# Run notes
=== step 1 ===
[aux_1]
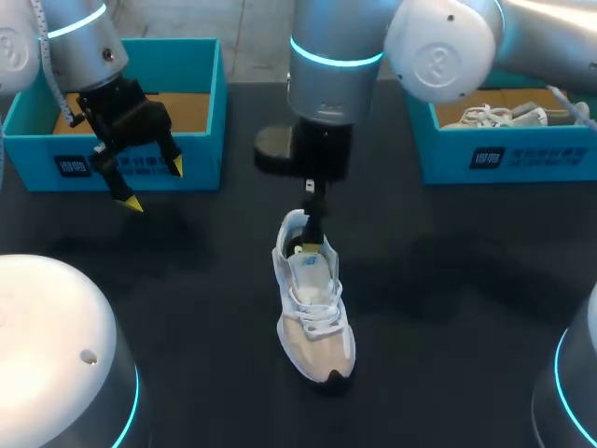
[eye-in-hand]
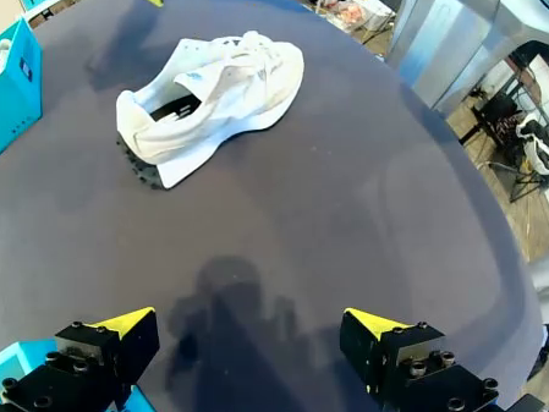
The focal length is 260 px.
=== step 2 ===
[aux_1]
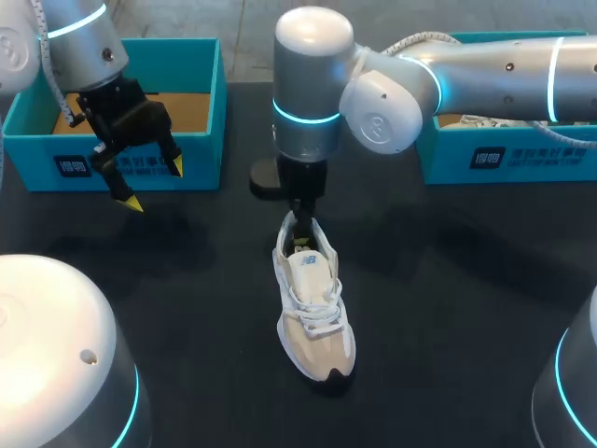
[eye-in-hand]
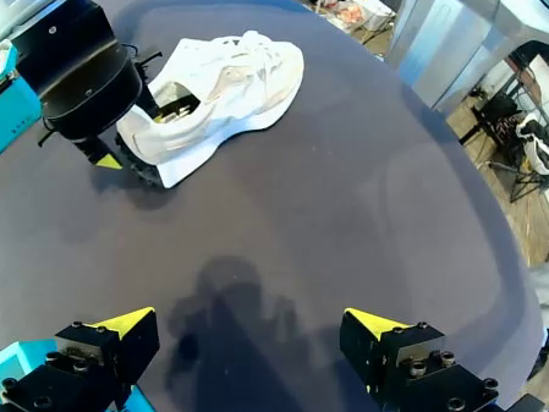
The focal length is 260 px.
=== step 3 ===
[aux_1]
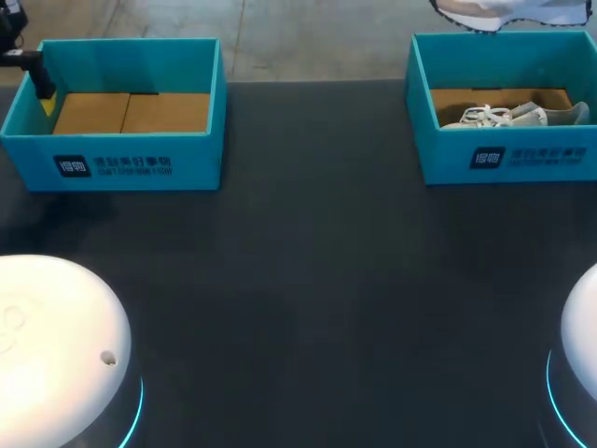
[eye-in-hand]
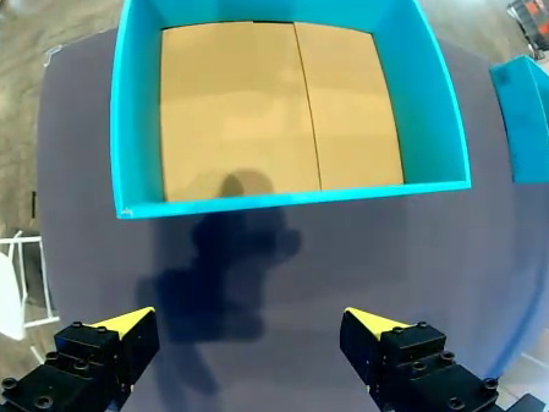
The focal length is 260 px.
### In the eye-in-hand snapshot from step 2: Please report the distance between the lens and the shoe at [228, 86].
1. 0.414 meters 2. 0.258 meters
2.

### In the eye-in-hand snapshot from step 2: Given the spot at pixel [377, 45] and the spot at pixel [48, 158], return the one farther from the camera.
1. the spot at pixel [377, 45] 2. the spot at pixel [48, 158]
1.

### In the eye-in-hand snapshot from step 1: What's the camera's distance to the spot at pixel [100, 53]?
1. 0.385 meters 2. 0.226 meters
1.

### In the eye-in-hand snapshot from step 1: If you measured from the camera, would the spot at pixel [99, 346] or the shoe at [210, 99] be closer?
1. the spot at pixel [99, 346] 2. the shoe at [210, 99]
1.

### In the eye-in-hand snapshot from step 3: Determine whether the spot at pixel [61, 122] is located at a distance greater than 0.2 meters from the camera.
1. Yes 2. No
1.

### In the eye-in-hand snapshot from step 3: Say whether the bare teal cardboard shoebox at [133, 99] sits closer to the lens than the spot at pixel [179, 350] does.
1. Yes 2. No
1.

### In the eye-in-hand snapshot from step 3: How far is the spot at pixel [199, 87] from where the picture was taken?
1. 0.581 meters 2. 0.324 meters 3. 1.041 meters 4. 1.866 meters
2.

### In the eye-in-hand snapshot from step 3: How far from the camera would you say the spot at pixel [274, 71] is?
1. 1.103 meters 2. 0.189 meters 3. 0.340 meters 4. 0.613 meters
3.

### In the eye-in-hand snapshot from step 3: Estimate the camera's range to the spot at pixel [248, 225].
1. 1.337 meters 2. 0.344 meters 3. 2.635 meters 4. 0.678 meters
2.

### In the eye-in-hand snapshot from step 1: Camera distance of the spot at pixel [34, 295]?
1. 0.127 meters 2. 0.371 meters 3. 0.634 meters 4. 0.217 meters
4.

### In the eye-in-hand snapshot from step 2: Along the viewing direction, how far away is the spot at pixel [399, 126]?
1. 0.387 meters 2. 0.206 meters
1.

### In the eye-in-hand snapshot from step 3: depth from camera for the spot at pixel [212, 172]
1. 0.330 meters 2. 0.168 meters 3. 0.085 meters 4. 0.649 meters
1.

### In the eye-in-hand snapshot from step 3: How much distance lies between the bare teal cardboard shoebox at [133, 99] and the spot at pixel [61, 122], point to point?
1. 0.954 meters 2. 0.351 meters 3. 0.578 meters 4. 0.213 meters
4.

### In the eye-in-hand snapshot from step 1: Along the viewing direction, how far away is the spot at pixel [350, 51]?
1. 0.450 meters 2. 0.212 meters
1.

